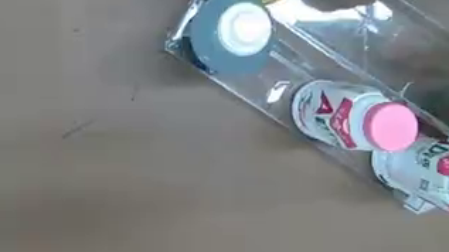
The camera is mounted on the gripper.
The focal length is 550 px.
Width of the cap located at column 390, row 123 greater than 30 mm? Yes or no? yes
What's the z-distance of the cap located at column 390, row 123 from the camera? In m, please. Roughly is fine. 0.44
